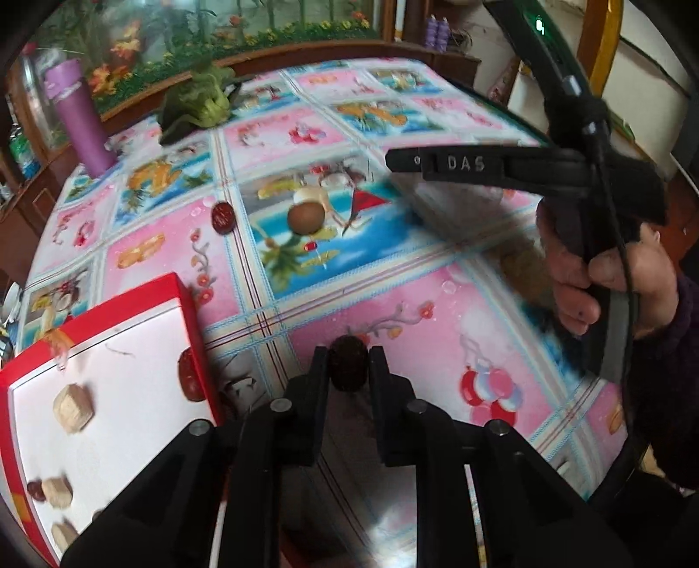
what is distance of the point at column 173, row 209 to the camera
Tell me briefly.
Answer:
Maybe 19.9 centimetres.
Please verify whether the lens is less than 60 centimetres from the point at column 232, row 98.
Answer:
Yes.
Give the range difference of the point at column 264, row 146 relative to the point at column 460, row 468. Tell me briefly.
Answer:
By about 19.9 centimetres.
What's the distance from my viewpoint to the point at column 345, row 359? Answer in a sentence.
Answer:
It's roughly 11.7 centimetres from the lens.
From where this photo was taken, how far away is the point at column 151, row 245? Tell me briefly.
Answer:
Approximately 17.9 centimetres.
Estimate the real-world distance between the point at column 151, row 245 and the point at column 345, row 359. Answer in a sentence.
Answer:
It comes to 18.5 centimetres.
